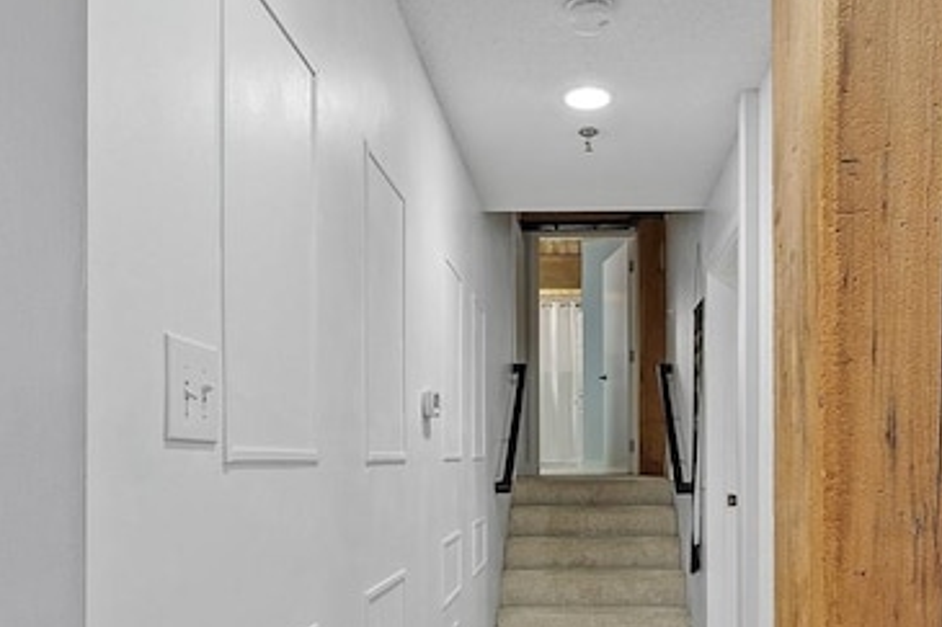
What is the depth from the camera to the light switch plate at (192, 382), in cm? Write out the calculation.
Edges: (193, 340), (193, 444)
True size across the view ≈ 13.5 cm
Size in the image = 444 − 340 = 104 px
Focal length ≈ 950 px
Distance from the camera = focal length × true size ÷ size in the image = 950 × 13.5 ÷ 104 = 123.3 cm
